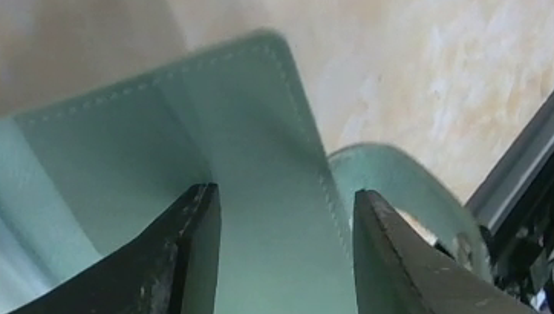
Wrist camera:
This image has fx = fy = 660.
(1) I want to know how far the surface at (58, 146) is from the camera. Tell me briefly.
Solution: About 14.3 cm.
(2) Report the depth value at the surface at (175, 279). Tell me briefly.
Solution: Around 9.9 cm.
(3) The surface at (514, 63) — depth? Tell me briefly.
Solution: I'd say 32.9 cm.
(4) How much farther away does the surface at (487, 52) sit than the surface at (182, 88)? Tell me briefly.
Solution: The surface at (487, 52) is 17.0 cm farther back.
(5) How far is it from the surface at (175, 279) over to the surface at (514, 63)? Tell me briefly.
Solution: It's about 27.5 cm.
